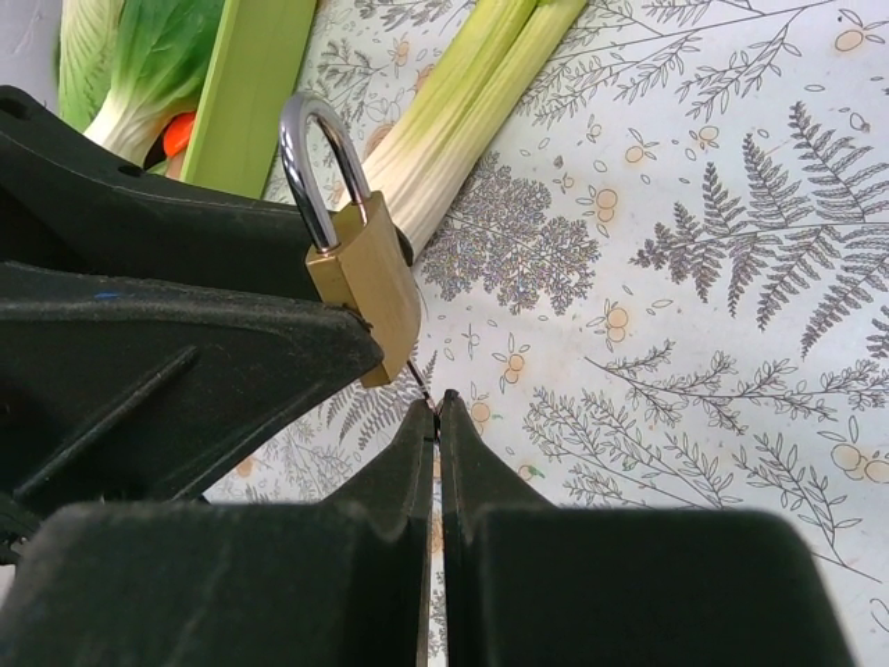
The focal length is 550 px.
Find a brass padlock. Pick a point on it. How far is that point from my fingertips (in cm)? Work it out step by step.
Where the fingertips would meet: at (439, 410), depth ≈ 14.9 cm
Brass padlock: at (359, 271), depth ≈ 10.7 cm
Ahead = object depth - fingertip depth = 10.7 - 14.9 = -4.2 cm
Right of the fingertips ≈ -1.5 cm
Down from the fingertips ≈ -3.2 cm
Distance = sqrt(ahead^2 + right^2 + down^2) = sqrt((-4.2)^2 + (-1.5)^2 + (-3.2)^2) = 5.5 cm
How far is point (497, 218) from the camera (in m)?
0.313
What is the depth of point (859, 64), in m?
0.206
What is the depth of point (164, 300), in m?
0.101
